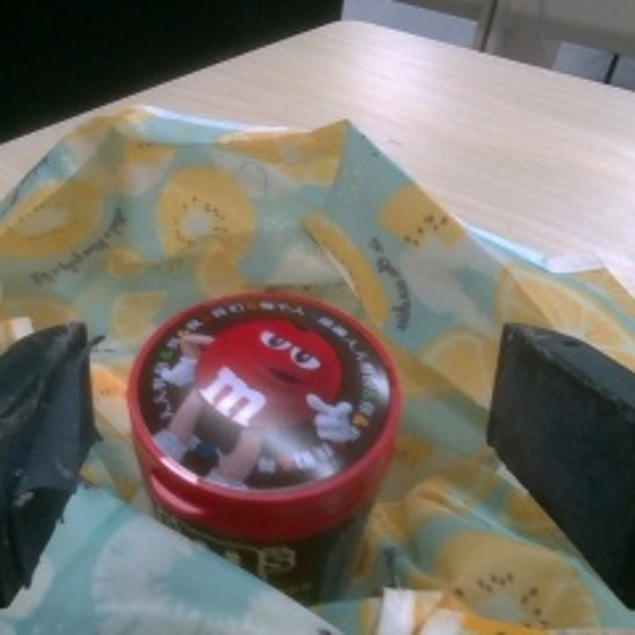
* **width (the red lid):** 5.9 centimetres
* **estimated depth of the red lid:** 12.7 centimetres
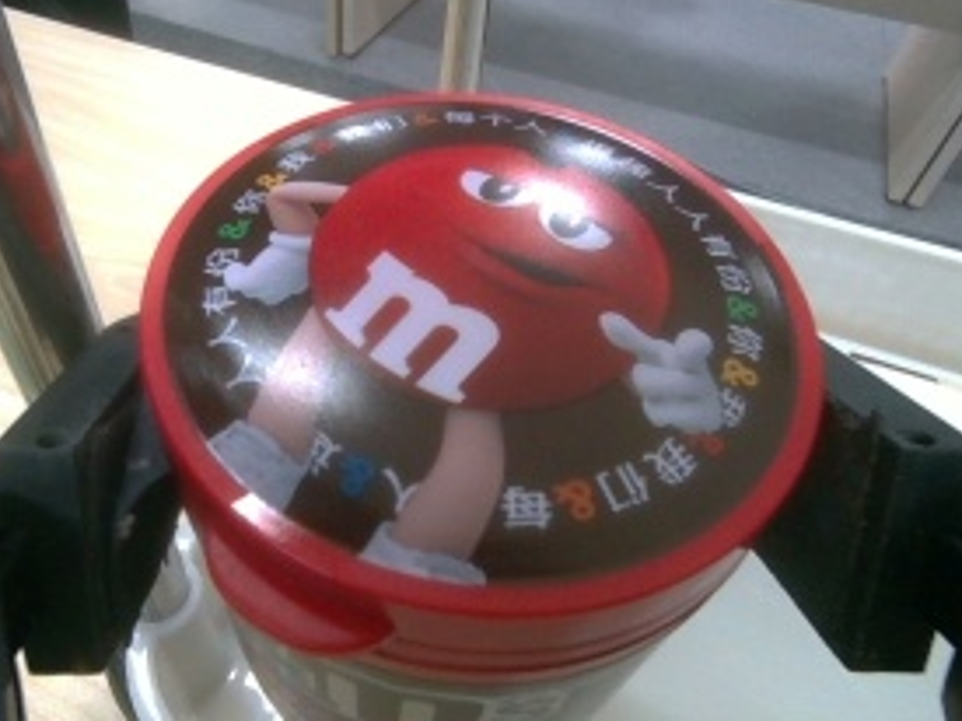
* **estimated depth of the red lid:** 7.2 centimetres
